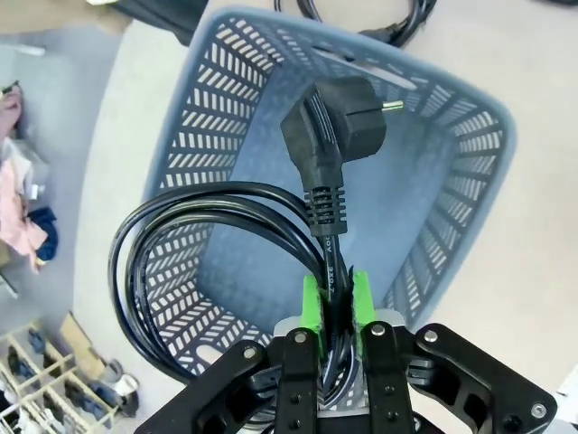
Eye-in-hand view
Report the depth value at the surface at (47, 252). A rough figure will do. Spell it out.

one hundred eighty-five centimetres

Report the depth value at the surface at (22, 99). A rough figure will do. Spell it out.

one hundred seventy-seven centimetres

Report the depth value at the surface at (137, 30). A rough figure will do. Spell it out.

one hundred thirty-seven centimetres

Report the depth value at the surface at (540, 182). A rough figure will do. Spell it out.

twenty-five centimetres

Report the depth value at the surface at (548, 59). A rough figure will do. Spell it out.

twenty-three centimetres

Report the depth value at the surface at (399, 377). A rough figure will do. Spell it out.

eight centimetres

